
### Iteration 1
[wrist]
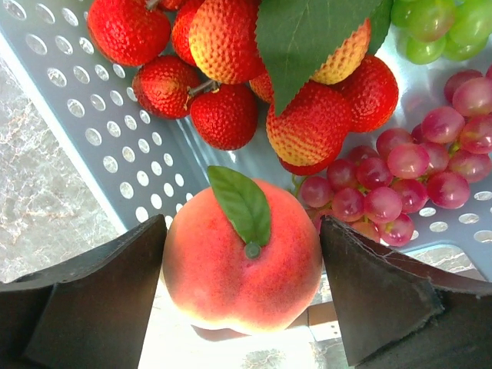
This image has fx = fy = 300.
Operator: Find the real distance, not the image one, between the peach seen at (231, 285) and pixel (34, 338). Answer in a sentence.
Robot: From the peach seen at (231, 285) to pixel (34, 338) it is 6.5 cm.
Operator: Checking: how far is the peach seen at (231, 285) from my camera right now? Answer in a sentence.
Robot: The estimated depth of the peach seen at (231, 285) from the camera is 11.2 cm.
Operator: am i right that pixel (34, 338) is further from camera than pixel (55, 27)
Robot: No
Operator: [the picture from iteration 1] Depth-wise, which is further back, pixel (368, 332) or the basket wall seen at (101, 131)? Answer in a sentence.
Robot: Of pixel (368, 332) and the basket wall seen at (101, 131), the one with the larger depth is the basket wall seen at (101, 131).

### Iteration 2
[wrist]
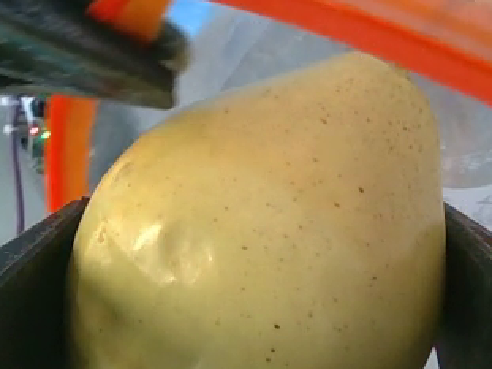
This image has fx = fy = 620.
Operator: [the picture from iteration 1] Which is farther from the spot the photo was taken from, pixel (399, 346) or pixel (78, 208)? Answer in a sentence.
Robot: Looking at pixel (399, 346) and pixel (78, 208), the one further back is pixel (78, 208).

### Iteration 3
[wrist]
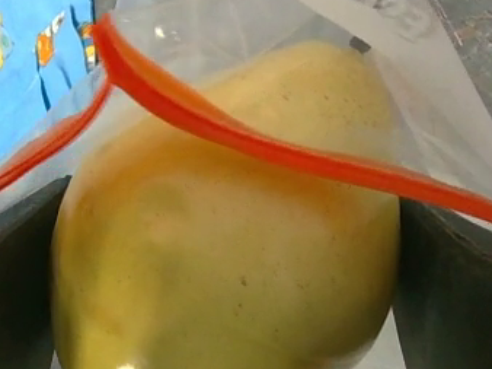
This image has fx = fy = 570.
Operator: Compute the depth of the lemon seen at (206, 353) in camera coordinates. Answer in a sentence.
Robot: The lemon seen at (206, 353) has a depth from the camera of 9.7 cm.

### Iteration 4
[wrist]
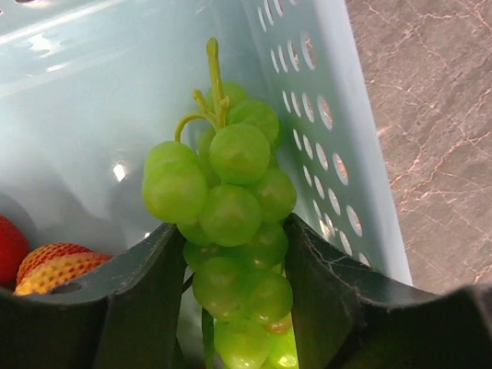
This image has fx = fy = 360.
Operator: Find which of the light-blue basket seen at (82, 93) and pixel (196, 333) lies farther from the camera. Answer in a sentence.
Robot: For the light-blue basket seen at (82, 93) versus pixel (196, 333), the deeper object is pixel (196, 333).
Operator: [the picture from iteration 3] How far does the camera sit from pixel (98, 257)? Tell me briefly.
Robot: The camera sees pixel (98, 257) at a depth of 10.0 cm.
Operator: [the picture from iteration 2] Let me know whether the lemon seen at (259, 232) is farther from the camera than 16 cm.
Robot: No
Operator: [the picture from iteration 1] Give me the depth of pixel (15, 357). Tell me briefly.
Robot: The z-distance from the camera to pixel (15, 357) is 5.7 cm.
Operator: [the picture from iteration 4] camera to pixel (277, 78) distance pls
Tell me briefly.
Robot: The camera depth at pixel (277, 78) is 13.6 cm.
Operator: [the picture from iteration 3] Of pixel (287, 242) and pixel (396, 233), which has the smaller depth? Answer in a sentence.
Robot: Of pixel (287, 242) and pixel (396, 233), nearest the camera position is pixel (287, 242).
